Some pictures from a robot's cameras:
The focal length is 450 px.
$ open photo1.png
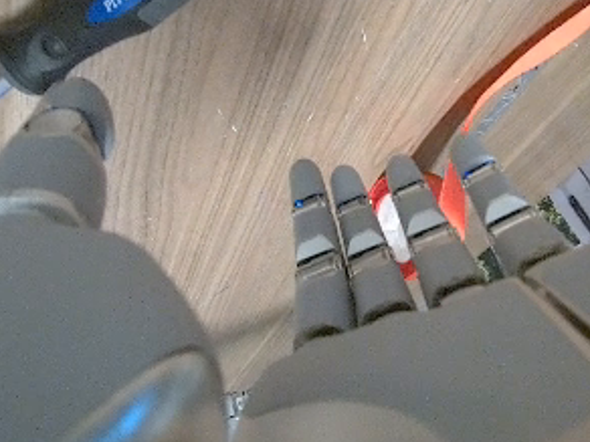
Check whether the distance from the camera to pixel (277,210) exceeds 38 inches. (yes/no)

No

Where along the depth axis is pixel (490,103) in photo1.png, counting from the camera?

Roughly 14.8 inches

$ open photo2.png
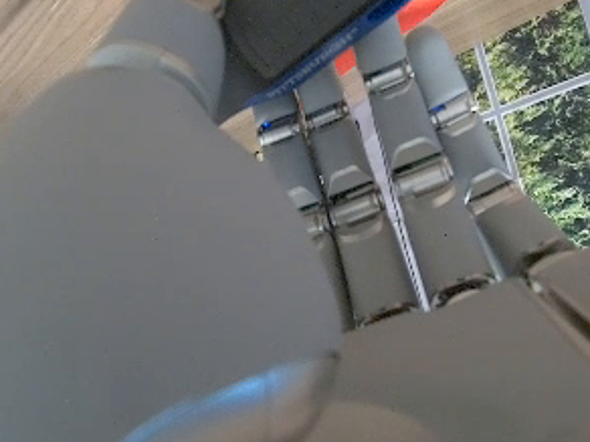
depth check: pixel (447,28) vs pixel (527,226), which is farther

Pixel (447,28)

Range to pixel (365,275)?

Roughly 4.6 inches

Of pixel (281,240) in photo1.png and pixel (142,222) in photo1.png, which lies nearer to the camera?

Pixel (142,222) in photo1.png

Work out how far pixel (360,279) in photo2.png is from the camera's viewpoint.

Roughly 4.6 inches

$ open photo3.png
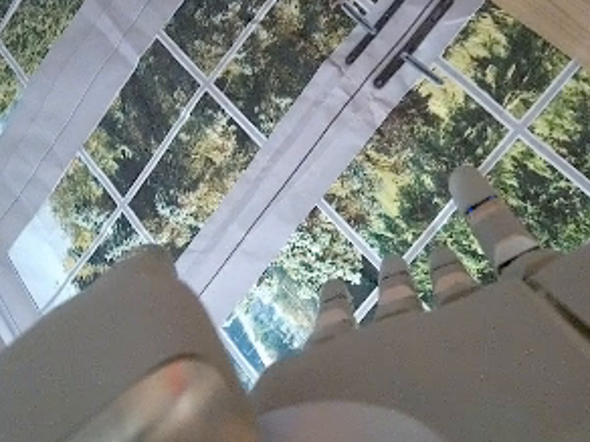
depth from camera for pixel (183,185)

Roughly 24.0 inches

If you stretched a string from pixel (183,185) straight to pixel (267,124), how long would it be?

Roughly 5.6 inches

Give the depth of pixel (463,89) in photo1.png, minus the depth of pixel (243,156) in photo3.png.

-8.9 inches

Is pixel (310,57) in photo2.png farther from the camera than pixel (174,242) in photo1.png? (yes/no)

No

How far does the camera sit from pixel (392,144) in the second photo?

Roughly 4.8 inches

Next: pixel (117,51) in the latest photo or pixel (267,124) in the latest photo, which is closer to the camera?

Pixel (267,124) in the latest photo

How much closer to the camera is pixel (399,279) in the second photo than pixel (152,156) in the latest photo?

20.4 inches

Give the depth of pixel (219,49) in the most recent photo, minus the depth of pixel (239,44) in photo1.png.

14.0 inches

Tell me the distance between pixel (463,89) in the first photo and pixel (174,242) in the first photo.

Roughly 10.2 inches

